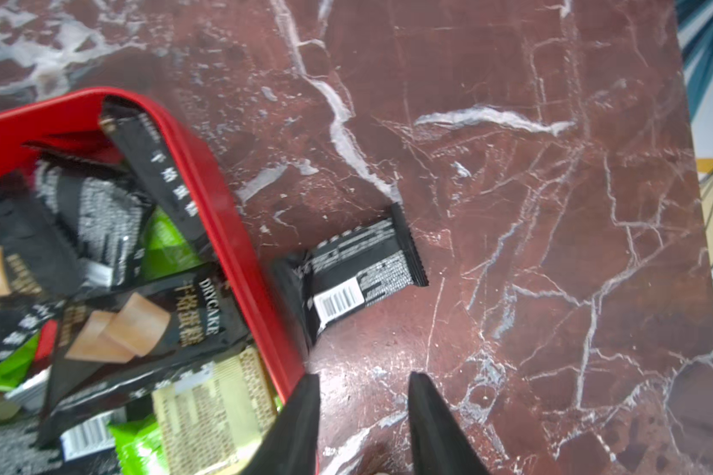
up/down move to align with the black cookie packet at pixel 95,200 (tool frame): 0.042 meters up
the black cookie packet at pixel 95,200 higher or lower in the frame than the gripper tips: higher
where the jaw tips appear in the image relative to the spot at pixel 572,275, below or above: below
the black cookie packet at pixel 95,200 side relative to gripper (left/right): left
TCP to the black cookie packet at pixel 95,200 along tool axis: 0.048 meters
